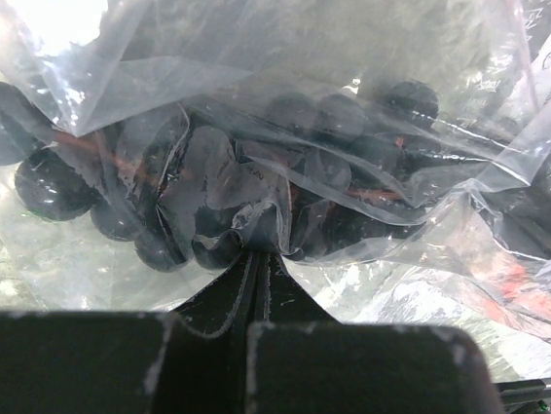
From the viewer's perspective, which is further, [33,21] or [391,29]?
[391,29]

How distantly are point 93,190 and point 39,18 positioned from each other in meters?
0.05

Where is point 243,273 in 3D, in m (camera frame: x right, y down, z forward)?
(-0.009, 0.018, 0.106)

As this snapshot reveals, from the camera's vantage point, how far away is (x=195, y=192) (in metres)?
0.12

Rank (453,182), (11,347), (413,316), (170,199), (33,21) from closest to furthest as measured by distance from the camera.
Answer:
1. (11,347)
2. (33,21)
3. (170,199)
4. (453,182)
5. (413,316)

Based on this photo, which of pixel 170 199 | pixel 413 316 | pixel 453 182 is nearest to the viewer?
pixel 170 199

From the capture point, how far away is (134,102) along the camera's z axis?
0.11 m

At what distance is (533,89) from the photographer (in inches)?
6.19

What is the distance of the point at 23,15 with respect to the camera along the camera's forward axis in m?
0.09

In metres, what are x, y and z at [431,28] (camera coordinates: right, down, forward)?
(0.055, -0.063, 0.133)

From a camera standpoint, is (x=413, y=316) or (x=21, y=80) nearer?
(x=21, y=80)

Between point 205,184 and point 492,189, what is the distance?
0.12 m

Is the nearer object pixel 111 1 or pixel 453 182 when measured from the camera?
pixel 111 1

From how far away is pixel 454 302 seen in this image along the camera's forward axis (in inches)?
10.00

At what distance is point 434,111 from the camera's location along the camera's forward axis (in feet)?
0.50

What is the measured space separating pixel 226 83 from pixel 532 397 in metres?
0.54

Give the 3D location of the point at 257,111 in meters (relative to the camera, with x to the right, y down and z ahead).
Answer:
(-0.006, -0.032, 0.129)

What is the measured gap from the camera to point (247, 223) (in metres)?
0.12

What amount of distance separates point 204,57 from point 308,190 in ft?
0.18

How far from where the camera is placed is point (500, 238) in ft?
0.55

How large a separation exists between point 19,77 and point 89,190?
0.113ft

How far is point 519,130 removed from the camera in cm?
16.3
